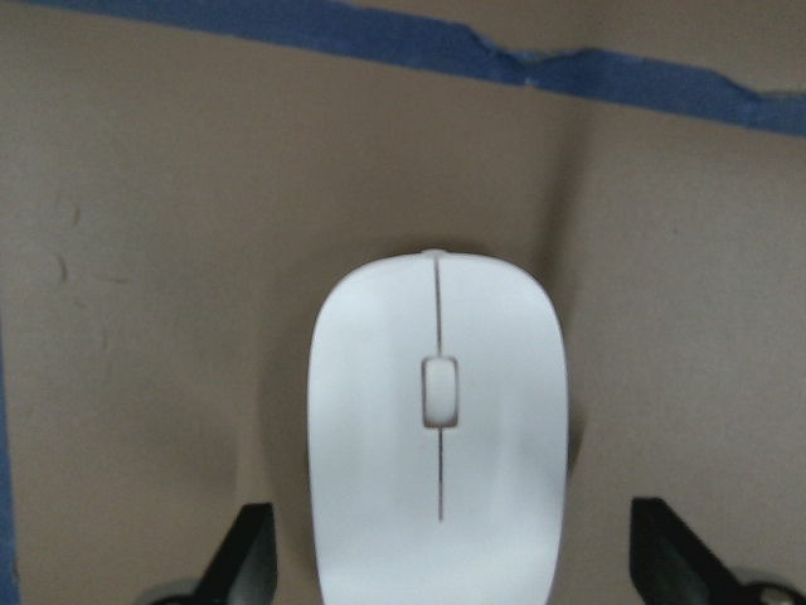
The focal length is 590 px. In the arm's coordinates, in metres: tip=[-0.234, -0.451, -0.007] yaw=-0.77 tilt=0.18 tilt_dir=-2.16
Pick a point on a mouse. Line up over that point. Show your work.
Mouse: pixel (437, 383)
Spot straight below the gripper: (448, 513)
Gap right in the image: about -0.004 m
Gap up in the image: about 0.049 m
Image right, in the arm's axes = (cos(yaw), sin(yaw)) = (cos(-0.77), sin(-0.77)) = (0.718, -0.696)
Image up, in the arm's axes = (-sin(yaw), cos(yaw)) = (0.696, 0.718)
Move = gap right * image right + gap up * image up = -0.004 * (0.718, -0.696) + 0.049 * (0.696, 0.718) = (0.031, 0.038) m
Goal = tip + move = (-0.234, -0.451) + (0.031, 0.038) = (-0.203, -0.413) m
Distance to move = sqrt(0.031^2 + 0.038^2) = 0.049 m
Lined up already (within 0.02 m)? 0.049 >= 0.02, so no
